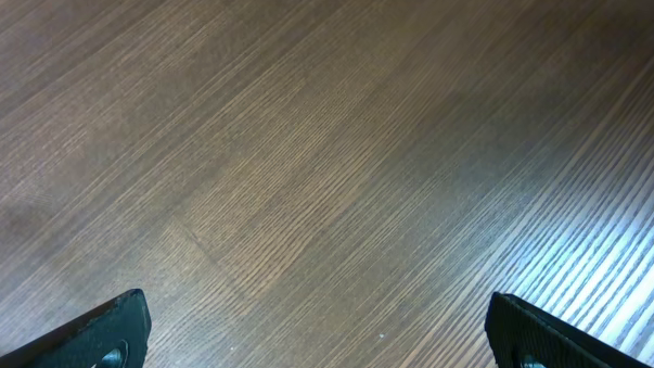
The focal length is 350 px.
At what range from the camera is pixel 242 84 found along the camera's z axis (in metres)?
0.321

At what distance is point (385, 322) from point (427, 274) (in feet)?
0.175

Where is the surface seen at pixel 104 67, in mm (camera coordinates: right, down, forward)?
(-205, -107, 320)

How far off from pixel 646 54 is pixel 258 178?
15.29 inches

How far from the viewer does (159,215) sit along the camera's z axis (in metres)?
0.299

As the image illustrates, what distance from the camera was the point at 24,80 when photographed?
316 mm

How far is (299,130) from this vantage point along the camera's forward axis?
31.5cm

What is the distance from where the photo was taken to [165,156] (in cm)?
30.7

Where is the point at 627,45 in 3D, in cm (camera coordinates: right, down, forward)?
(29.2, -13.5, 33.7)

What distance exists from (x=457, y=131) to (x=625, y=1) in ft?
0.738

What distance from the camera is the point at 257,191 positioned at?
0.304 metres

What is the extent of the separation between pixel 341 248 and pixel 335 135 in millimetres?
99

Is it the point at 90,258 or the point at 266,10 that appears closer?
the point at 90,258

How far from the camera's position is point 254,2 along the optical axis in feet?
1.102

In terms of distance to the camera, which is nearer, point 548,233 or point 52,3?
point 548,233

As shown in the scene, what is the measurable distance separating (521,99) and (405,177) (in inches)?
5.30

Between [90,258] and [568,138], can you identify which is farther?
[568,138]

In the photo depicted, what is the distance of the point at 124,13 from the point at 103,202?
0.181 m

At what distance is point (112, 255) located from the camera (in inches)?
11.49

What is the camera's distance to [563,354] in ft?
0.222

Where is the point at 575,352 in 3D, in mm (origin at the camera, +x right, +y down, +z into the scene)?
(46, 31, 65)
